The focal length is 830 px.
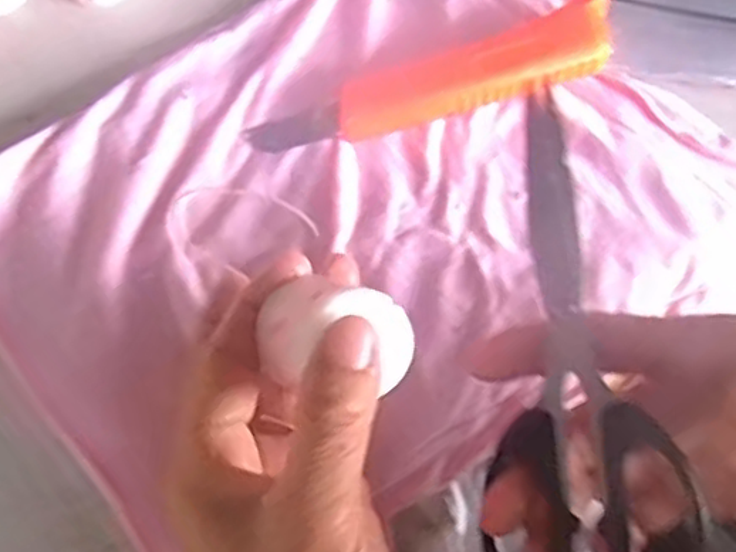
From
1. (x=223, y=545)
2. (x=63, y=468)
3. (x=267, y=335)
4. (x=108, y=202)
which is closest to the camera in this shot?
(x=223, y=545)

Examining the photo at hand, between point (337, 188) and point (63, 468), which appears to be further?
point (337, 188)

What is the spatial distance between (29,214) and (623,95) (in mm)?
261

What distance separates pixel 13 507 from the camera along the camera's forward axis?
0.30 meters

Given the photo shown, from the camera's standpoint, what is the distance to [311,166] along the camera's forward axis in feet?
1.18

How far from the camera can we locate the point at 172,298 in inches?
12.81

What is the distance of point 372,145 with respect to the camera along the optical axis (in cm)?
36.7

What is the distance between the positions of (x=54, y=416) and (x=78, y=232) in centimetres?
7.9

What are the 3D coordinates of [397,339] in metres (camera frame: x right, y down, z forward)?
(0.008, 0.019, 0.239)

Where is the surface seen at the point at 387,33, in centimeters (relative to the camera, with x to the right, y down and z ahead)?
(0.9, -11.4, 39.2)

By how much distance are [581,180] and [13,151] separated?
0.24 metres

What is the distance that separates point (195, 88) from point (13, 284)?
0.385 ft

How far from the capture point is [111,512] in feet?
0.95

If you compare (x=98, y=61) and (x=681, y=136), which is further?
(x=98, y=61)

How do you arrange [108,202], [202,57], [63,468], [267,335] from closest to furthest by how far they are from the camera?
[267,335] → [63,468] → [108,202] → [202,57]

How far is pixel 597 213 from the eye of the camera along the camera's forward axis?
34.9 centimetres

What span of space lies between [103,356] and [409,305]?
119 millimetres

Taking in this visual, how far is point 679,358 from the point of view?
0.891ft

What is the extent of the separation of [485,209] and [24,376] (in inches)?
7.61

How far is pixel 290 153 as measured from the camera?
364 millimetres

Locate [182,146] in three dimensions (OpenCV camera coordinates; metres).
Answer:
(-0.080, -0.056, 0.361)

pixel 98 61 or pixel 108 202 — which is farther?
pixel 98 61

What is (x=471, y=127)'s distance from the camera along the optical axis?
1.214 feet
